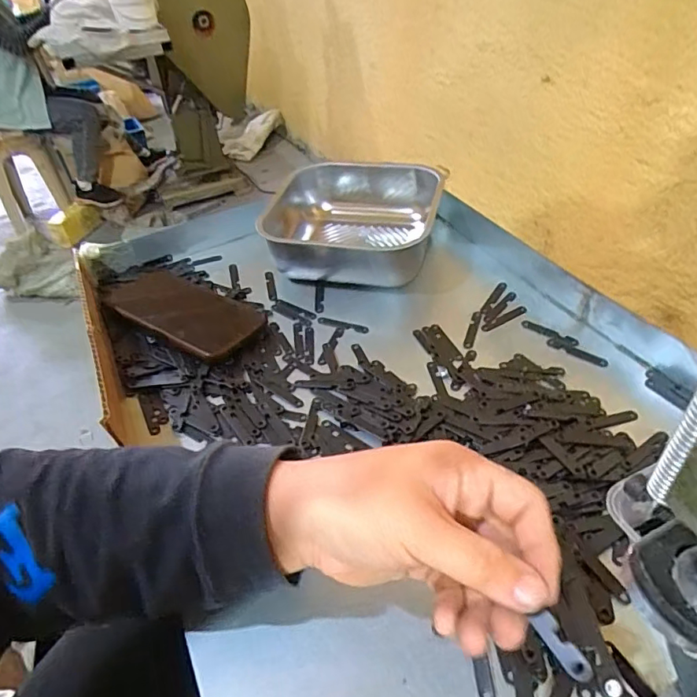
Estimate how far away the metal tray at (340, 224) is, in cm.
59.7
